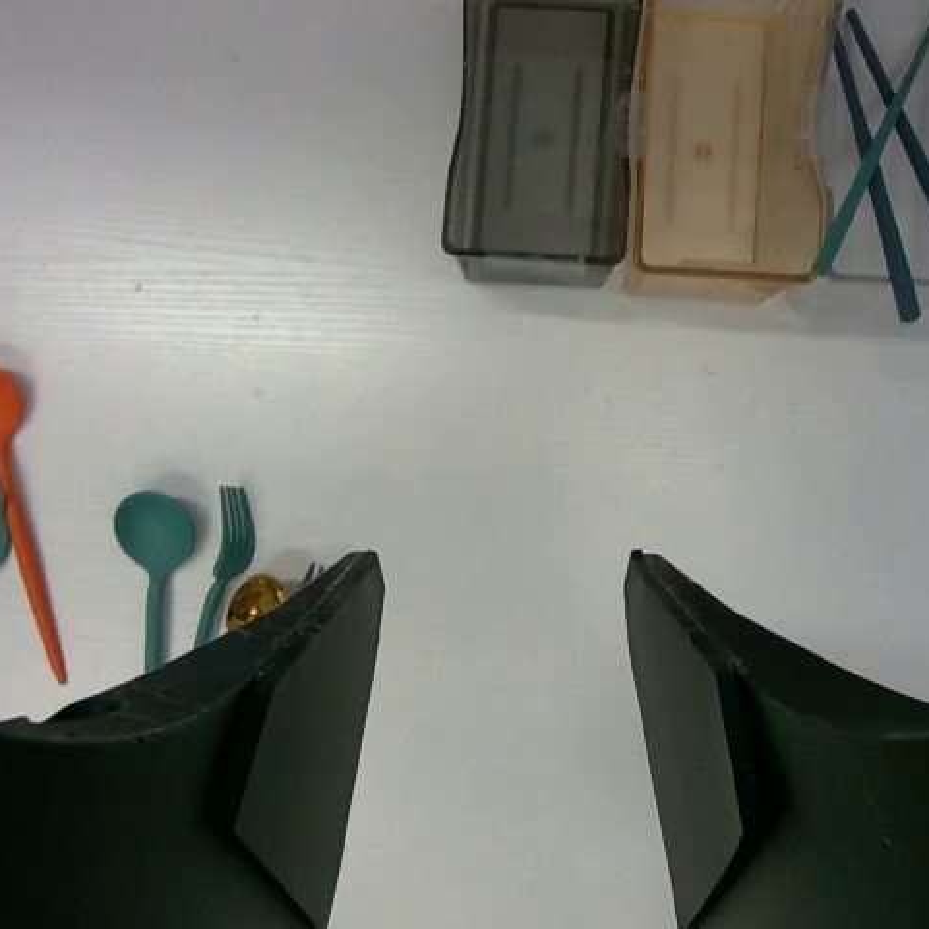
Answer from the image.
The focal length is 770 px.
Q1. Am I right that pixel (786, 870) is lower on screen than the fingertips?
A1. Yes.

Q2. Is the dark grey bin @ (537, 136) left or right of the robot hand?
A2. To bring the tool in line with the dark grey bin @ (537, 136), nudge it right.

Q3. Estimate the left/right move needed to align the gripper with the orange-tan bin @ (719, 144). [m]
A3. To be in line with the orange-tan bin @ (719, 144), the fingertips should slide 0.110 meters to the right.

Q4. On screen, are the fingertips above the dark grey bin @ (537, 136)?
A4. No.

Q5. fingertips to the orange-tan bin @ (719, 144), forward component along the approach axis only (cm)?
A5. The approach depth from the fingertips to the orange-tan bin @ (719, 144) is about 29.8 centimeters.

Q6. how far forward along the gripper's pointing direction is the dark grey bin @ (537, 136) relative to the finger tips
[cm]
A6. Ignoring sideways offset, the dark grey bin @ (537, 136) is ahead of the fingertips along the gripper's pointing direction by 30.2 centimeters.

